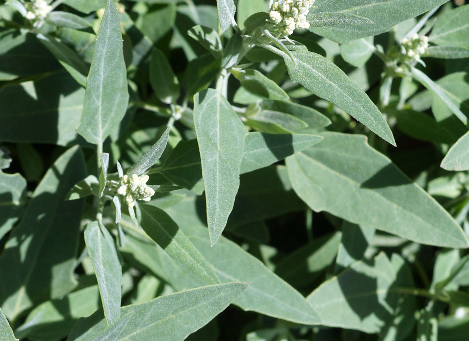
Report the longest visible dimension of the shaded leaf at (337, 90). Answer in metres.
0.025 metres
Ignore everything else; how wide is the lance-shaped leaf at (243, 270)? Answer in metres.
0.012 metres
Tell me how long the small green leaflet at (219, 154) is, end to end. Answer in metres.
0.028 metres
